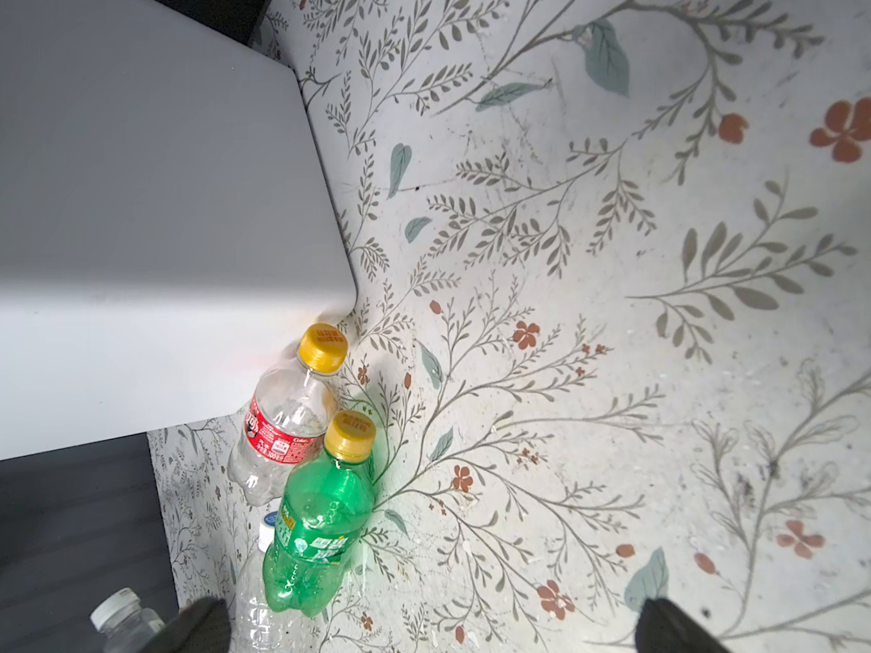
The teal label at (312,549) is the target; the vertical direction the red label at (283,447) needs to travel in the image is down.
The position of the teal label at (312,549), relative to the green bottle at (329,492) in the camera's left/right, up/down and forward/back directions, is 13 millimeters left, 36 millimeters down and 6 millimeters forward.
